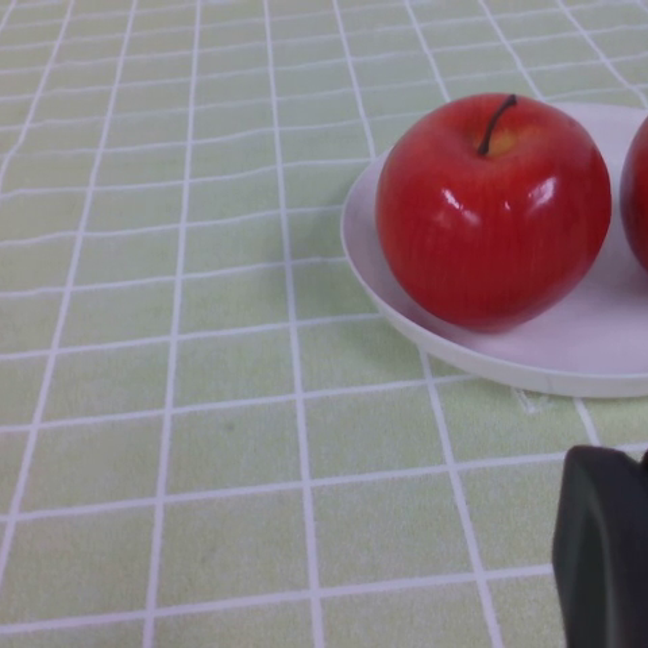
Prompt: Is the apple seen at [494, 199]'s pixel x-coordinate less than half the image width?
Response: no

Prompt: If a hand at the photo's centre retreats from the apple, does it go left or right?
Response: left

